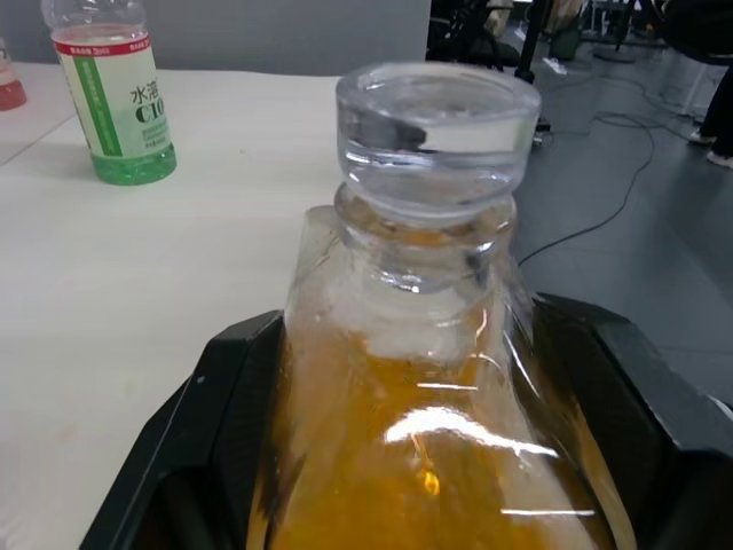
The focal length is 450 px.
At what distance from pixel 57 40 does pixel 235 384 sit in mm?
343

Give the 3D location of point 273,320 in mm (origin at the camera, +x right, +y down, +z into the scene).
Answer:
(-17, 9, 86)

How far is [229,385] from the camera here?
6.6cm

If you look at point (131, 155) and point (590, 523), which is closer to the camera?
point (590, 523)

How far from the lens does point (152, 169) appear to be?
356 millimetres

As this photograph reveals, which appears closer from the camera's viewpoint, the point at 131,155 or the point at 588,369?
the point at 588,369

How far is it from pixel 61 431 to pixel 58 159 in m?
0.281

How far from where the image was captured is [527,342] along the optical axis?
0.275ft

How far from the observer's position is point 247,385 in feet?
0.226

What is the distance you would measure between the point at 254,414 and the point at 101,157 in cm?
34.5

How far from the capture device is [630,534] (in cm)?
6.2

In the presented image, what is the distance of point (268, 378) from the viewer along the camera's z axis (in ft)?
0.249

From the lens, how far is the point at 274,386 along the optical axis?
0.077 m

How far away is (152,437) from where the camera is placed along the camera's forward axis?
0.061 m

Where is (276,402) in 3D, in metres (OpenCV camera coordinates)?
(-0.014, 0.021, 0.075)

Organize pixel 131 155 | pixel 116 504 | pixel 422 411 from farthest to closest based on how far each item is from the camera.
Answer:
pixel 131 155 → pixel 422 411 → pixel 116 504

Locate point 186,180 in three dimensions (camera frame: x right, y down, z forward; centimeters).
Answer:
(-14.3, -7.5, 36.5)

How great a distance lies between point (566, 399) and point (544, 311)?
0.058 ft

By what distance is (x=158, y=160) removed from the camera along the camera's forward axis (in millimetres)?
358

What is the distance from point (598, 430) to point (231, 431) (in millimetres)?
53

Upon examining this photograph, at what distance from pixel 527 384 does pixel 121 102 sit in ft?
1.131

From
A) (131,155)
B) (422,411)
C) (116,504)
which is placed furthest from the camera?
(131,155)

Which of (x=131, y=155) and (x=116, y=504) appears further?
(x=131, y=155)
